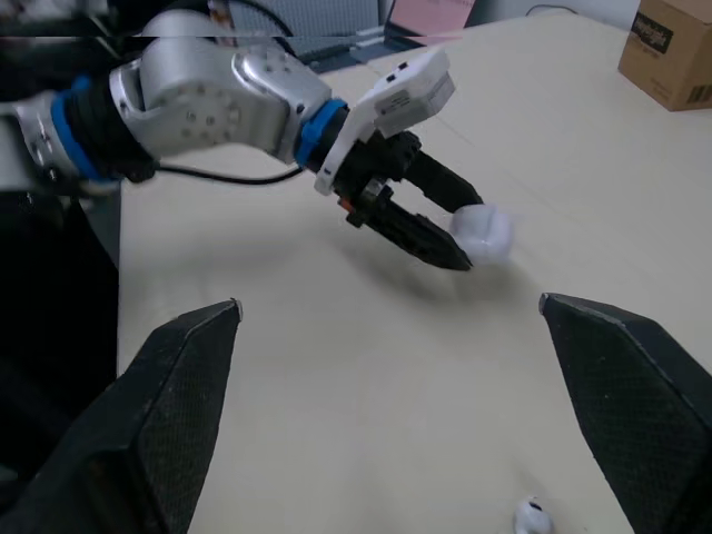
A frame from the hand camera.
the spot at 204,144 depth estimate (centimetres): 27.3
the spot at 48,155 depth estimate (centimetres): 26.1
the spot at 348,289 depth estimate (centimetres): 33.8
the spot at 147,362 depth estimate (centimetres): 6.8
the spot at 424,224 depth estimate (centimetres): 27.9
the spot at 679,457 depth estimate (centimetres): 6.0
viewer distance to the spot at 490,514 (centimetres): 21.4
